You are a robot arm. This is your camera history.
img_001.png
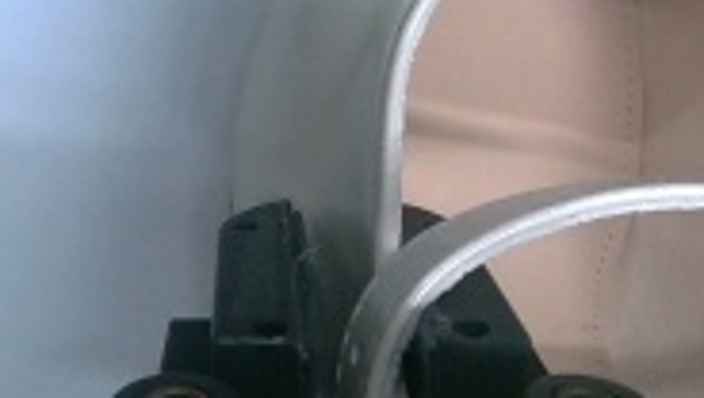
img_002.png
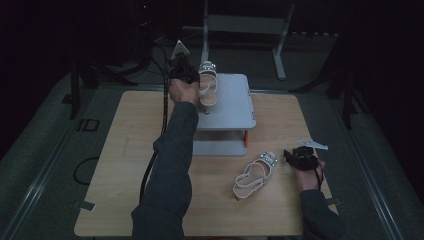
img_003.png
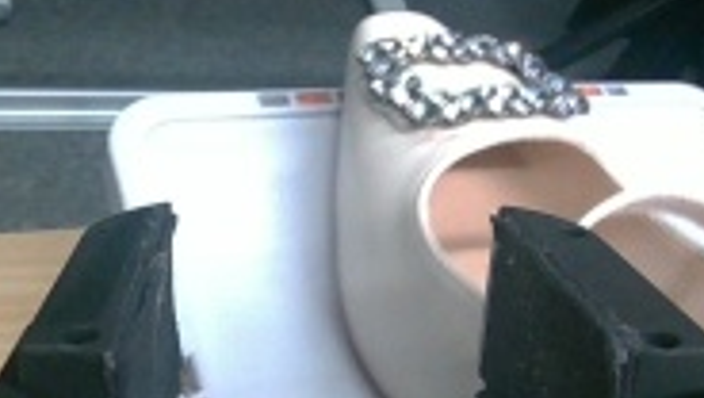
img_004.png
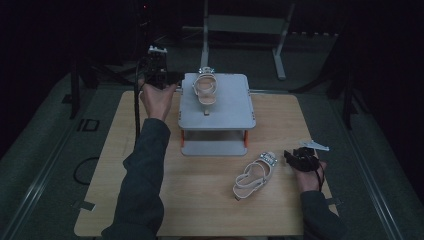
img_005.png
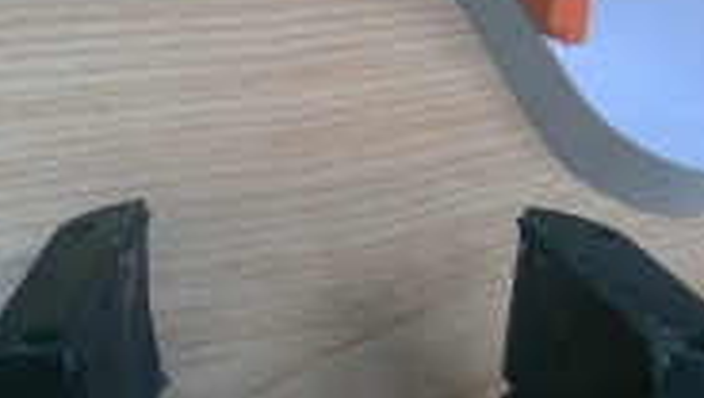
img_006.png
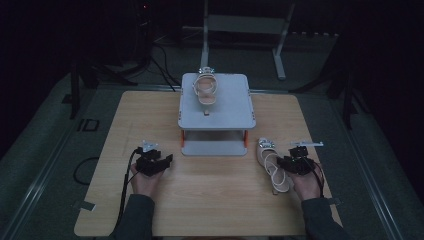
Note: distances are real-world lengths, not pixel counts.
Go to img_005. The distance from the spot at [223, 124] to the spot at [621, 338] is 74 millimeters.
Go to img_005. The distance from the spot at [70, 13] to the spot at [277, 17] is 35 millimeters.
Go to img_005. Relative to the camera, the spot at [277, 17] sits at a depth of 146 millimeters.
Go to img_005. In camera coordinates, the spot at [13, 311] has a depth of 70 millimeters.
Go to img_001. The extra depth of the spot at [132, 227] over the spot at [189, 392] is 62 millimeters.
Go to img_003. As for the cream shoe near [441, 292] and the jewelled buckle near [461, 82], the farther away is the jewelled buckle.
